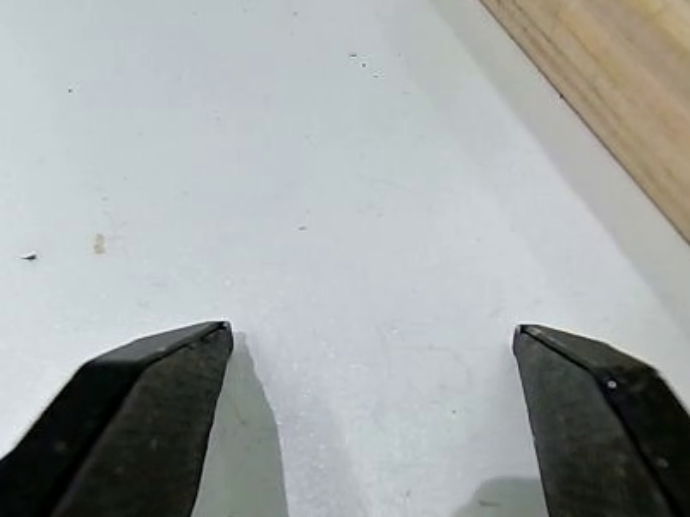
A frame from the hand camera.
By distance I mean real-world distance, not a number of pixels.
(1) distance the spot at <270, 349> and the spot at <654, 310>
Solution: 82 millimetres.
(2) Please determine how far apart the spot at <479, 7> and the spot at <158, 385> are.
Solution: 139 millimetres.
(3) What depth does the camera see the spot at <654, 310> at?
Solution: 106 millimetres.
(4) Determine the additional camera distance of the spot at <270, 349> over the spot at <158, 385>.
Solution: 33 millimetres.
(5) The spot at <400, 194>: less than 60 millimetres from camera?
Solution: No.
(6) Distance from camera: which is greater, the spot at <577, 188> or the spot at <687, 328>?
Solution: The spot at <577, 188>.
